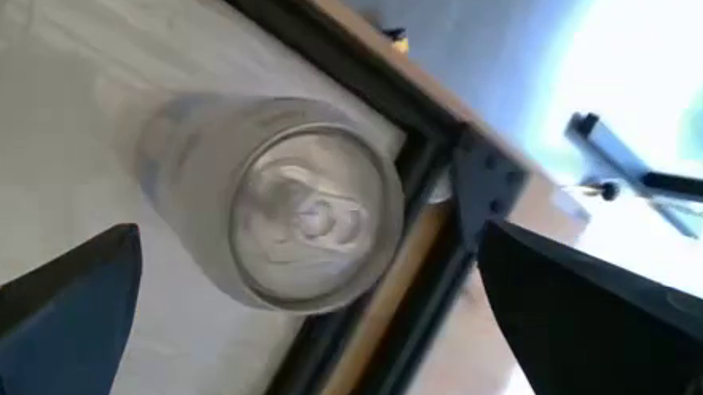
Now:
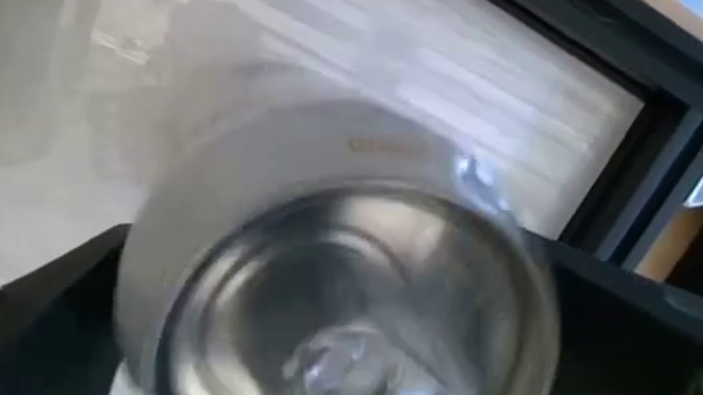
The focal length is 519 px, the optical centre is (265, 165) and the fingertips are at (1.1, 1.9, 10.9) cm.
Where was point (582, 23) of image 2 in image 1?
[364, 80]
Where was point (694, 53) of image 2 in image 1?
[426, 104]
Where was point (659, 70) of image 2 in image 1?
[409, 114]
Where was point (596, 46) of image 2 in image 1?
[372, 96]
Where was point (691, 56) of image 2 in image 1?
[425, 106]
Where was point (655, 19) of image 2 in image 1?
[406, 81]
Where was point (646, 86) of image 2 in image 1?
[404, 124]
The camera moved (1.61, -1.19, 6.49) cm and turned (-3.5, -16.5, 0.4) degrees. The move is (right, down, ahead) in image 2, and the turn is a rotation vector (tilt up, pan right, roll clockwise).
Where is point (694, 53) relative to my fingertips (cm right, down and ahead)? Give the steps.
Match in image 1: (426, 104)
Lens distortion: small
Corrected for the turn = (426, 104) rotated by (3.5, 16.5, -0.4) degrees = (614, 58)
Parallax in x = 614 - 694 = -80 px
Pixels from centre = 614 - 265 = 349 px
Depth = (focal length · move right - pixels from centre · move ahead) / parallax = (519 · 1.61 - 349 · 6.49) / (-80) = (835.59 - 2265.01) / (-80) = -1429.42 / (-80) = 17.9 cm
Right of the camera ≈ 15.0 cm
Down from the camera ≈ -3.9 cm
Offset = (right, down, depth) - fingertips = (15.0, -3.9, 17.9) - (1.1, 1.9, 10.9) = (13.9, -5.8, 7.0) cm
Would the fingertips close on that exact spot? no
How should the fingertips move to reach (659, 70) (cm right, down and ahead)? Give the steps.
Match in image 1: (409, 114)
Lens distortion: small
Corrected for the turn = (409, 114) rotated by (3.5, 16.5, -0.4) degrees = (591, 71)
Parallax in x = 591 - 659 = -68 px
Pixels from centre = 591 - 265 = 326 px
Depth = (focal length · move right - pixels from centre · move ahead) / parallax = (519 · 1.61 - 326 · 6.49) / (-68) = (835.59 - 2115.74) / (-68) = -1280.15 / (-68) = 18.8 cm
Right of the camera ≈ 14.5 cm
Down from the camera ≈ -3.5 cm
Offset = (right, down, depth) - fingertips = (14.5, -3.5, 18.8) - (1.1, 1.9, 10.9) = (13.4, -5.4, 7.9) cm
Would the fingertips close on that exact spot? no
